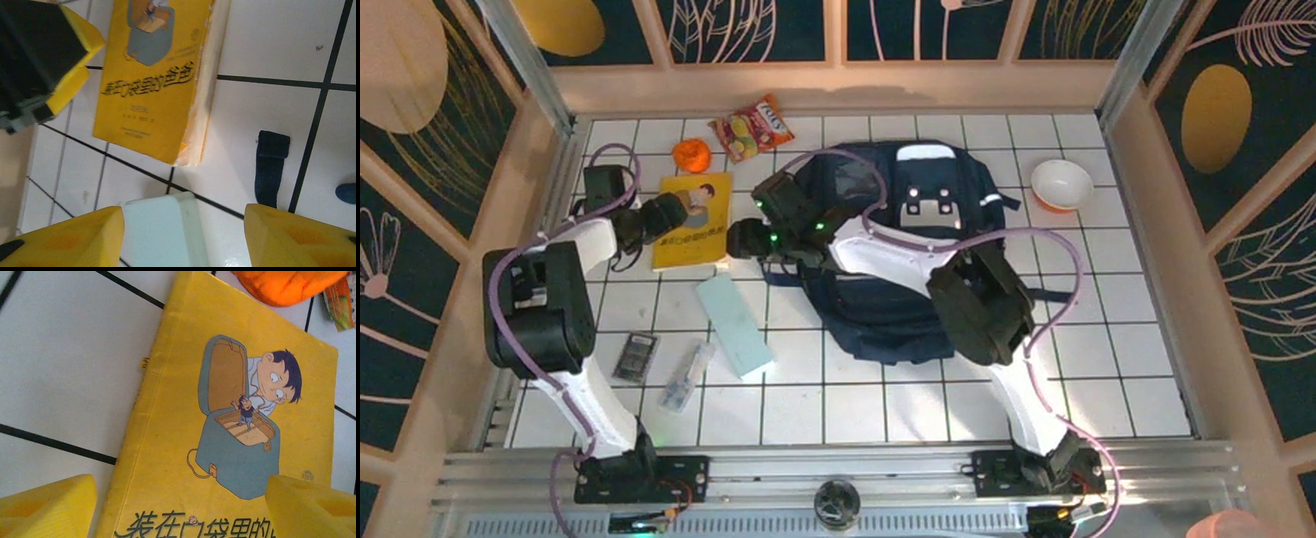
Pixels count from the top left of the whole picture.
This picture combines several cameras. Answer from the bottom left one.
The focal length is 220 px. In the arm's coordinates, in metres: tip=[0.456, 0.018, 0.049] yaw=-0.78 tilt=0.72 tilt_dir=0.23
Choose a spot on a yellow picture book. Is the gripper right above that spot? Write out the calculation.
Yellow picture book: pixel (222, 438)
Going straight down, the gripper lands at: (160, 476)
Error right in the picture ≈ 0.039 m
Error up in the picture ≈ 0.019 m
Picture right, in the arm's axes = (cos(yaw), sin(yaw)) = (cos(-0.78), sin(-0.78)) = (0.711, -0.703)
Picture up, in the arm's axes = (-sin(yaw), cos(yaw)) = (0.703, 0.711)
Move = error right × picture right + error up × picture up = 0.039 × (0.711, -0.703) + 0.019 × (0.703, 0.711) = (0.041, -0.014) m
Goal = tip + move = (0.456, 0.018) + (0.041, -0.014) = (0.497, 0.004) m
Length of the move = √(0.041² + (-0.014)²) = 0.043 m
Lined up (within 0.02 m)? 0.043 ≥ 0.02, so no
